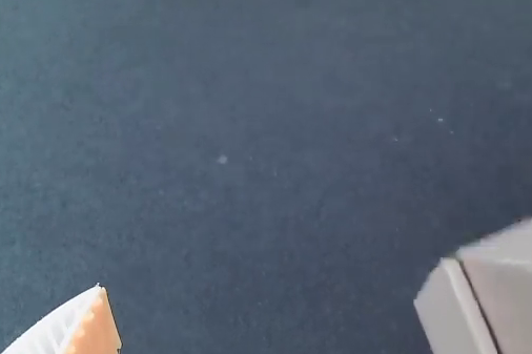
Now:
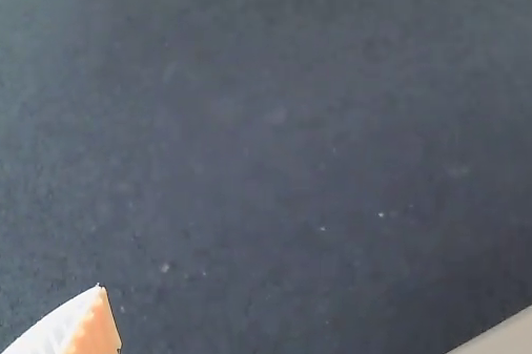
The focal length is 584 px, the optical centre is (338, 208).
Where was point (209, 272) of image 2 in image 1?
[270, 165]
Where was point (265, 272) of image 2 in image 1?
[328, 168]
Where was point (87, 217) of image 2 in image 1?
[144, 112]
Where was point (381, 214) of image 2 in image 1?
[440, 119]
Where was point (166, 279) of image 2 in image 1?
[225, 171]
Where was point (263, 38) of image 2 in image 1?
out of view
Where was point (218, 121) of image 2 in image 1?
[284, 28]
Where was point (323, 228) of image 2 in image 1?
[386, 130]
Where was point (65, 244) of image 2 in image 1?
[118, 137]
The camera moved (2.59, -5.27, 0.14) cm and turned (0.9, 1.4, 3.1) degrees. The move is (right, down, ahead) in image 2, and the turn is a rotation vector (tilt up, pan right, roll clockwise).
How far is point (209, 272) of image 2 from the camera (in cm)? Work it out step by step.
Match in image 1: (270, 165)
Lens distortion: small
Without the rotation = (270, 165) rotated by (-0.9, -1.4, -3.1) degrees = (254, 178)
Disparity in y = 178 - 272 = -94 px
Pixels from centre = 178 - 208 = -30 px
Depth = (focal length * move down - pixels from centre * move ahead) / disparity = (584 * (-5.27) - (-30) * 0.14) / (-94) = (-3077.68 - (-4.2)) / (-94) = -3073.48 / (-94) = 32.7 cm
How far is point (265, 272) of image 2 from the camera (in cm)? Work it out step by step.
Match in image 1: (328, 168)
Lens distortion: small
Without the rotation = (328, 168) rotated by (-0.9, -1.4, -3.1) degrees = (312, 178)
Disparity in y = 178 - 272 = -94 px
Pixels from centre = 178 - 208 = -30 px
Depth = (focal length * move down - pixels from centre * move ahead) / disparity = (584 * (-5.27) - (-30) * 0.14) / (-94) = (-3077.68 - (-4.2)) / (-94) = -3073.48 / (-94) = 32.7 cm
